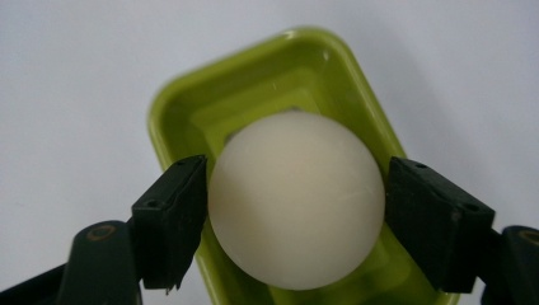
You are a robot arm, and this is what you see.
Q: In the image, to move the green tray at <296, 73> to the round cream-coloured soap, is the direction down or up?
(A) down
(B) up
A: A
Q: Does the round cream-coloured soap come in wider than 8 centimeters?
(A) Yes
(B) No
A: B
